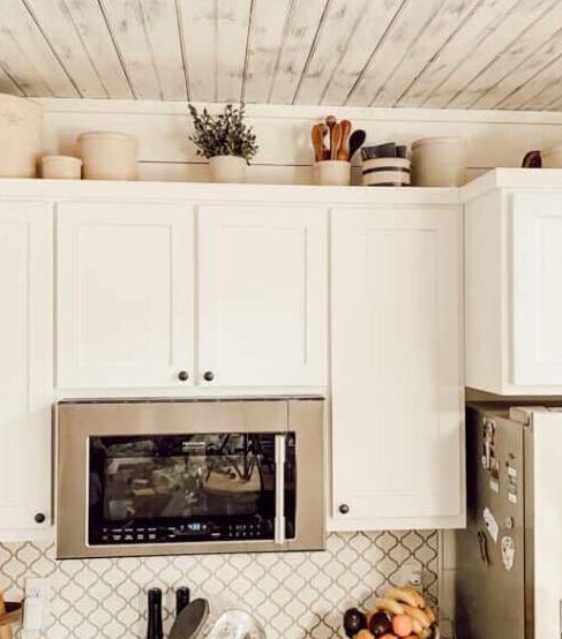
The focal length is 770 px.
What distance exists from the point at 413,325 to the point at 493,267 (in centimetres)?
29

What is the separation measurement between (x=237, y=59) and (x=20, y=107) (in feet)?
2.09

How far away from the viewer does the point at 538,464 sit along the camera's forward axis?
1831mm

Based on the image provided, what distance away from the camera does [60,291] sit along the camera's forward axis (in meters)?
2.08

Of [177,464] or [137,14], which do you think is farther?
[177,464]

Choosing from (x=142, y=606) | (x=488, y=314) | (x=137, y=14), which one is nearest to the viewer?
(x=137, y=14)

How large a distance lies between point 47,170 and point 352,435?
1.12 metres

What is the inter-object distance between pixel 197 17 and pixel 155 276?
69 cm

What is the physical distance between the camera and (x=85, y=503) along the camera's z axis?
80.6 inches

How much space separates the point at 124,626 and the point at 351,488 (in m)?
0.86

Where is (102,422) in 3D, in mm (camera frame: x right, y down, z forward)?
(-470, 271, 2047)

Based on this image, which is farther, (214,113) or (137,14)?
(214,113)

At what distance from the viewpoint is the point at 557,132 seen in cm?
247

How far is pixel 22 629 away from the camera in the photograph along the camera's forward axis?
7.72 ft

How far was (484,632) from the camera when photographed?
2.16 metres

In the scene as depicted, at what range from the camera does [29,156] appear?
218 centimetres

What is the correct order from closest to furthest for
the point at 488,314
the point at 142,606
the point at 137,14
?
1. the point at 137,14
2. the point at 488,314
3. the point at 142,606

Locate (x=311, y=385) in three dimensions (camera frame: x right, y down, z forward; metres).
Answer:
(0.08, 0.18, 2.14)

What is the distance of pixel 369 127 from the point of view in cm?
243

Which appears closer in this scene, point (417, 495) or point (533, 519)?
point (533, 519)

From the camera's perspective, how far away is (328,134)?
2301 mm

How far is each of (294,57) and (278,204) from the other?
397mm

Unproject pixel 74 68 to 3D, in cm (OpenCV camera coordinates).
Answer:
(-55, -67, 207)
